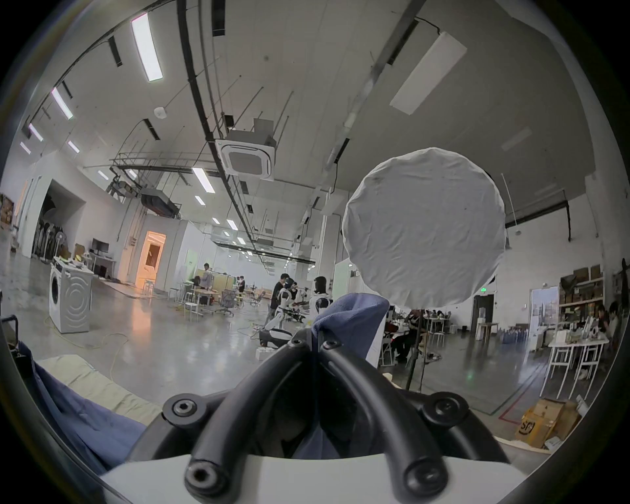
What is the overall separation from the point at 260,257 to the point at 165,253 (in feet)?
12.444

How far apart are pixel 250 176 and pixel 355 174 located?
11.835 ft

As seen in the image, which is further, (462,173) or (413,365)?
(413,365)

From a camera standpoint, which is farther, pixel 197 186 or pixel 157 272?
pixel 197 186

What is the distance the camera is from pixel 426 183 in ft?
2.121

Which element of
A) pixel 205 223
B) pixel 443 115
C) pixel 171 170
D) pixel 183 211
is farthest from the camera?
pixel 205 223

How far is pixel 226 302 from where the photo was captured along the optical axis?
5624mm

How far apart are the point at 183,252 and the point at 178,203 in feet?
6.854

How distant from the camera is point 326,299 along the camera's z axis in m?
2.613

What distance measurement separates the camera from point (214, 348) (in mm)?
2721

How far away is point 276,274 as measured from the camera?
716.8 cm

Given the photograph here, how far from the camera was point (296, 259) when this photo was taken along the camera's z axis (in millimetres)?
7307

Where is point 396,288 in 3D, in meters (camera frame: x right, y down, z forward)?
(0.441, 0.199, 0.934)

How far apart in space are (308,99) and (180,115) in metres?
3.636

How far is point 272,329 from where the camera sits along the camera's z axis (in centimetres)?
365.6

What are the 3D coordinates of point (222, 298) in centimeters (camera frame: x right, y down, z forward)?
(-306.0, 151.8, 555.3)

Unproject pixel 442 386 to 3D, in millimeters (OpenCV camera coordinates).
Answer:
(2152, 2277, 2108)

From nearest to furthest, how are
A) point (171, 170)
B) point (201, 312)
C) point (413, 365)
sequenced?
point (413, 365) < point (171, 170) < point (201, 312)

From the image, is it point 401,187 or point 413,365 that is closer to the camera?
point 401,187

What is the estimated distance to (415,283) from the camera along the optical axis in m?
0.862

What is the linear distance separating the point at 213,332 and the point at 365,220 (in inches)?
165.21

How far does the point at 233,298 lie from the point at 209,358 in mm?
3652

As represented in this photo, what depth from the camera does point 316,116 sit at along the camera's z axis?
3696 mm
